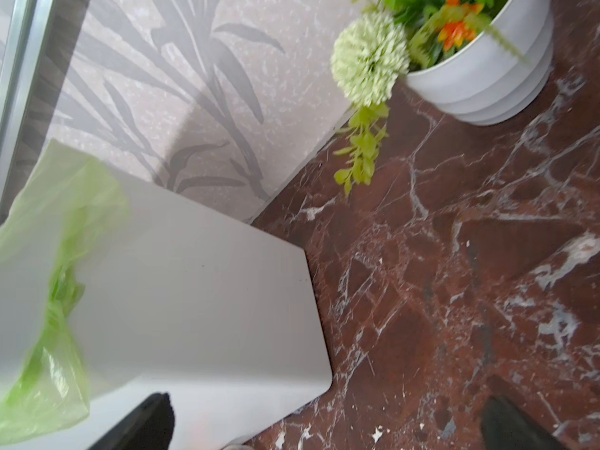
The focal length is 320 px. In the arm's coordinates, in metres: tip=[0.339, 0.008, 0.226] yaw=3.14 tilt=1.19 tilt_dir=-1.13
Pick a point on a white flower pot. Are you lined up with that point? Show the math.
White flower pot: pixel (481, 85)
Spot straight below the gripper: (548, 415)
Error right in the picture: about 0.044 m, ignoring height (the point only appears left of the landing spot because of the viewpoint)
Error up in the picture: about 0.217 m
Picture right, in the arm's axes = (cos(yaw), sin(yaw)) = (cos(3.14), sin(3.14)) = (-1.000, 0.002)
Picture up, in the arm's axes = (-sin(yaw), cos(yaw)) = (-0.002, -1.000)
Move = error right * picture right + error up * picture up = 0.044 * (-1.000, 0.002) + 0.217 * (-0.002, -1.000) = (-0.044, -0.217) m
Target = tip + move = (0.339, 0.008) + (-0.044, -0.217) = (0.295, -0.209) m
Distance to move = sqrt((-0.044)^2 + (-0.217)^2) = 0.221 m
Lined up (within 0.02 m)? 0.221 >= 0.02, so no
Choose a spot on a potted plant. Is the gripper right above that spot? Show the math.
Potted plant: pixel (453, 26)
Spot straight below the gripper: (548, 415)
Error right in the picture: about 0.049 m, ignoring height (the point only appears left of the landing spot because of the viewpoint)
Error up in the picture: about 0.227 m
Picture right, in the arm's axes = (cos(yaw), sin(yaw)) = (cos(3.14), sin(3.14)) = (-1.000, 0.002)
Picture up, in the arm's axes = (-sin(yaw), cos(yaw)) = (-0.002, -1.000)
Move = error right * picture right + error up * picture up = 0.049 * (-1.000, 0.002) + 0.227 * (-0.002, -1.000) = (-0.049, -0.227) m
Target = tip + move = (0.339, 0.008) + (-0.049, -0.227) = (0.290, -0.219) m
Distance to move = sqrt((-0.049)^2 + (-0.227)^2) = 0.232 m
Lined up (within 0.02 m)? 0.232 >= 0.02, so no
